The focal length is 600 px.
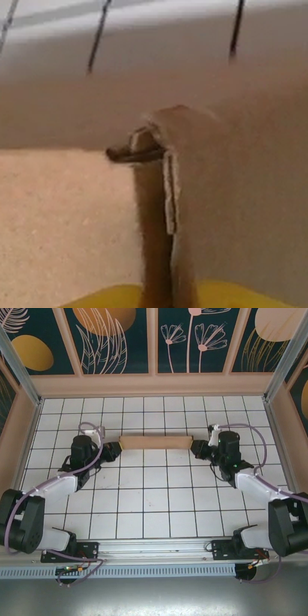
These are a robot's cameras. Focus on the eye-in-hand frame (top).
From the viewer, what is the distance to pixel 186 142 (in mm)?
92

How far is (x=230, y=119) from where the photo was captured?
0.104 meters

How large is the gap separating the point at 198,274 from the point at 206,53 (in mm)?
221

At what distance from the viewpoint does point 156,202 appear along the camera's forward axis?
9.2 cm

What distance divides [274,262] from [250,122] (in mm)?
30

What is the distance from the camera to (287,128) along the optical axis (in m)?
0.121

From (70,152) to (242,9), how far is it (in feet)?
0.734

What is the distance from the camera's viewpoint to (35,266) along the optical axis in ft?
0.365

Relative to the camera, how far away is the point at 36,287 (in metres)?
0.113

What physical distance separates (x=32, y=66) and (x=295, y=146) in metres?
0.297

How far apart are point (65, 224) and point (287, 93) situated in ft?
0.172

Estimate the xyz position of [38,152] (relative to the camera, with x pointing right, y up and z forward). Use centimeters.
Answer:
(-2.0, 0.0, 10.2)

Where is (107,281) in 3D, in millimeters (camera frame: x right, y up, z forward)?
(-8, -21, 100)

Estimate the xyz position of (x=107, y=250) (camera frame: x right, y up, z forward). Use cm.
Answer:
(-0.8, -1.5, 9.8)

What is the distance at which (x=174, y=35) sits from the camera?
1.060 feet

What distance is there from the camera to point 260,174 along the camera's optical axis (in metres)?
0.112

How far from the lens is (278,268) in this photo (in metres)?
0.121

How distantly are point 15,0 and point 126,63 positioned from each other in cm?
14.6
